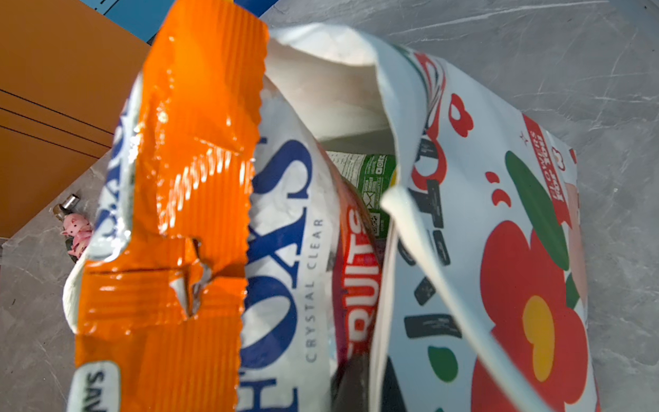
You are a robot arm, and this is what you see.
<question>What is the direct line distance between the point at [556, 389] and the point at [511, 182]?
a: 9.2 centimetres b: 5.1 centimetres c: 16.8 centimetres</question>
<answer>a</answer>
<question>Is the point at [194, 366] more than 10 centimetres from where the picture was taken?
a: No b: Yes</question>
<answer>a</answer>
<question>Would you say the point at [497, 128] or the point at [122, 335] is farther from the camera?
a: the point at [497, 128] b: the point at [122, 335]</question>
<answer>a</answer>
